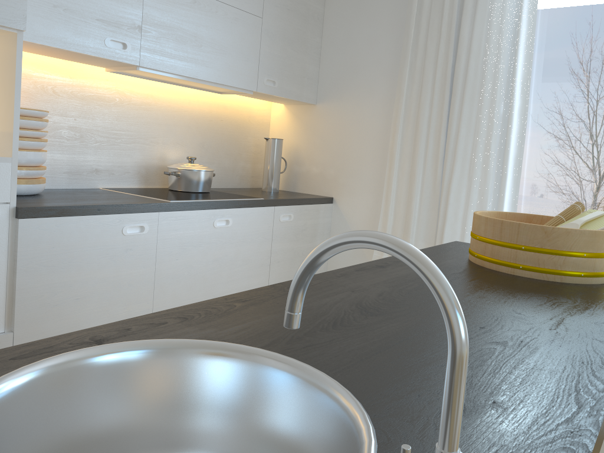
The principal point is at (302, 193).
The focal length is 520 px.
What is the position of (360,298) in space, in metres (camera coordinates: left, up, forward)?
(-0.11, -0.20, 1.00)

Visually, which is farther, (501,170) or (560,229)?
(501,170)

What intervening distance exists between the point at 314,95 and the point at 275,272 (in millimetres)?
1213

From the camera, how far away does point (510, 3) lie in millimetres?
2690

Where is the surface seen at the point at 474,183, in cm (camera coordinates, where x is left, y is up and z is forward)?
(-91, 6, 276)

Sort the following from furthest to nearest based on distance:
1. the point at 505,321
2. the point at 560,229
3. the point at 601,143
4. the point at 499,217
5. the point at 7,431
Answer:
the point at 601,143
the point at 499,217
the point at 560,229
the point at 505,321
the point at 7,431

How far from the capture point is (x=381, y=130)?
3.21 metres

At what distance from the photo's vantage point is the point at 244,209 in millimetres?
2740

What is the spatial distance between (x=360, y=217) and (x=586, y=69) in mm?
1476

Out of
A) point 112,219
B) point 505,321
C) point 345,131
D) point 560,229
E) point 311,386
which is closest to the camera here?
point 311,386

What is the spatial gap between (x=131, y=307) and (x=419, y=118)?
182 centimetres

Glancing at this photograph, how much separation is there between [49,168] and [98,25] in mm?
744

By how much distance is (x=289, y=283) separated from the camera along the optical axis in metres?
1.07

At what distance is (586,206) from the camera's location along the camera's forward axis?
2630mm

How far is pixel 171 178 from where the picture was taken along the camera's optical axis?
2.88 m

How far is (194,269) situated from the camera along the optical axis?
2.50 metres

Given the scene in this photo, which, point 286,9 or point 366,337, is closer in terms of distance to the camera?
point 366,337

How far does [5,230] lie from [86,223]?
291mm

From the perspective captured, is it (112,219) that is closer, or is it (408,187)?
(112,219)

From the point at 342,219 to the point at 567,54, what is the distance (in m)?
1.58

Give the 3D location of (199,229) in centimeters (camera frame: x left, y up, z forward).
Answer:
(49, -17, 250)

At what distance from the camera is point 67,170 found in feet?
8.38

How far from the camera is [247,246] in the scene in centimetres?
279
